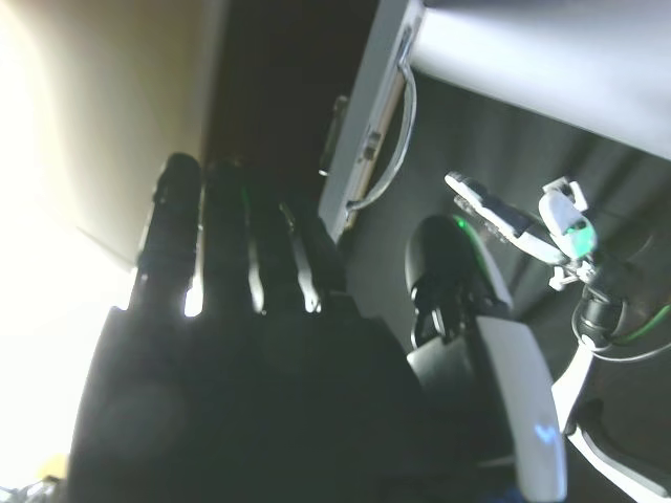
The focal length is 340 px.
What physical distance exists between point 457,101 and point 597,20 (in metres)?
0.68

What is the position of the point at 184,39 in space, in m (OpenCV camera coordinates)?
(-0.085, -0.128, 0.178)

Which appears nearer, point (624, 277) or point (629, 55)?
point (629, 55)

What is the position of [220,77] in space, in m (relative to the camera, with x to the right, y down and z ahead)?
(-0.063, -0.106, 0.178)

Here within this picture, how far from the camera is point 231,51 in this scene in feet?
0.57

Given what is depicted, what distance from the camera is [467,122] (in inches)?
35.01

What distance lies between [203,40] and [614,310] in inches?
24.12

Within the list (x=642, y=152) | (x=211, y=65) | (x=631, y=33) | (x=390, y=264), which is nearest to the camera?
(x=211, y=65)

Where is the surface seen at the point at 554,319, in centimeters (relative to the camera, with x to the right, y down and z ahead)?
(61.3, 13.7, 92.1)

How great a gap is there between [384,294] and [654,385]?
0.82 meters

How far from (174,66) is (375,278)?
3.316ft

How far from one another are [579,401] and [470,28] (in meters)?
0.62

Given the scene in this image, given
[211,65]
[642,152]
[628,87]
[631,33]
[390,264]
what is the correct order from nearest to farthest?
[211,65], [631,33], [628,87], [642,152], [390,264]

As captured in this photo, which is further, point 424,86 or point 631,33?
point 424,86

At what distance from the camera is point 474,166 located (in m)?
0.92

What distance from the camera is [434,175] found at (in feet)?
3.19

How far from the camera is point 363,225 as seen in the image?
111.6 cm

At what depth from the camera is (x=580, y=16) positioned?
0.26 m

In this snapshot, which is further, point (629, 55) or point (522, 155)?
point (522, 155)

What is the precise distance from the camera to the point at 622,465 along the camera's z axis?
463 mm

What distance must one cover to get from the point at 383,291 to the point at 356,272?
113mm

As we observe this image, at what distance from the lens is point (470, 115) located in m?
0.88

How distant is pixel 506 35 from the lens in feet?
1.22
